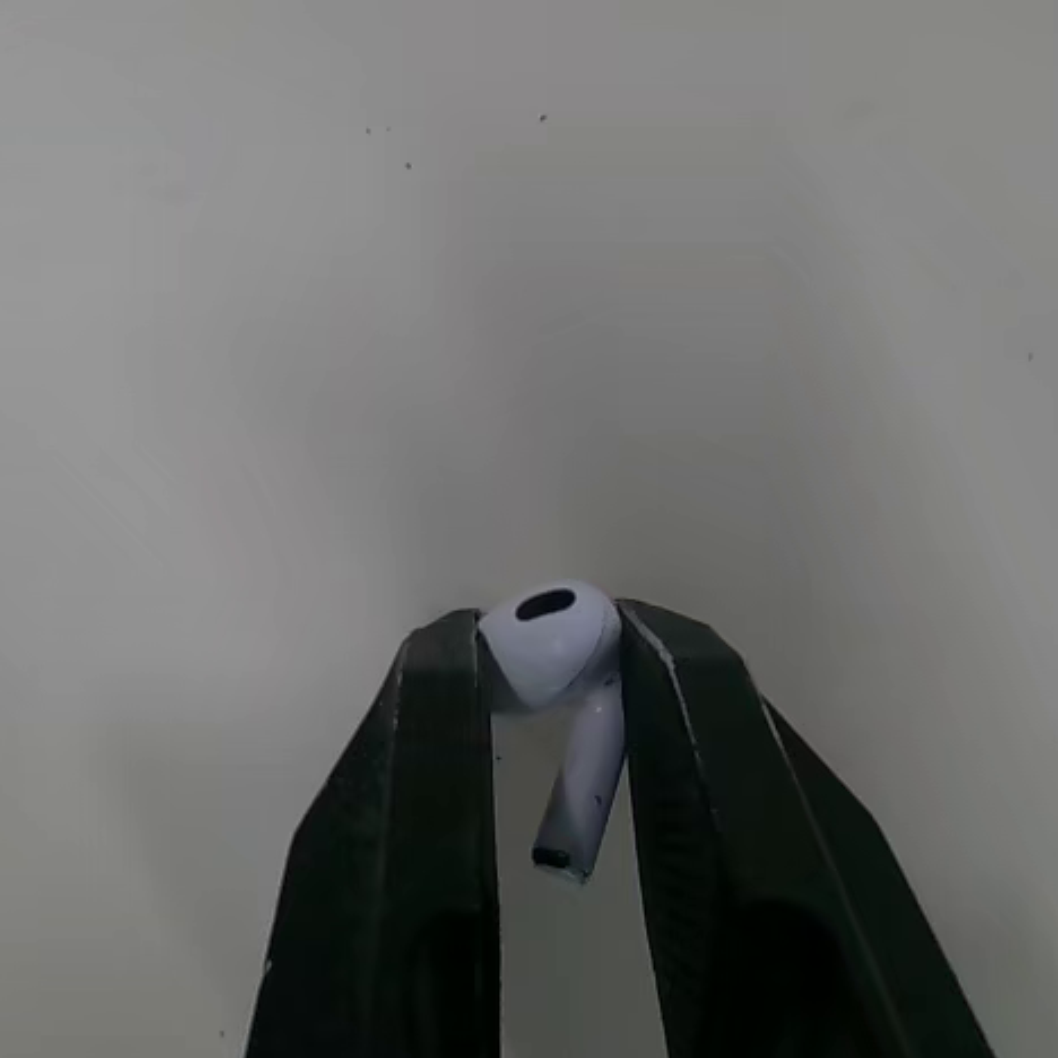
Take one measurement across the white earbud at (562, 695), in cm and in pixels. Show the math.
Actual size ≈ 2.8 cm
Opposite edges: (543, 586), (592, 867)
Size in pixels = √((592 - 543)² + (867 - 586)²) = 285 px
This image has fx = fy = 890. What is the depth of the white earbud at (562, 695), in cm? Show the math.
Distance = focal length · actual size / size in pixels = 890 · 2.8 / 285 = 8.7 cm
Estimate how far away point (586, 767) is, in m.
0.09
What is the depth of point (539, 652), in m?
0.09
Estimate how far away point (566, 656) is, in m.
0.09
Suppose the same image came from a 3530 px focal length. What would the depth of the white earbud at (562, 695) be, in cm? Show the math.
Distance = focal length · actual size / size in pixels = 3530 · 2.8 / 285 = 34.7 cm
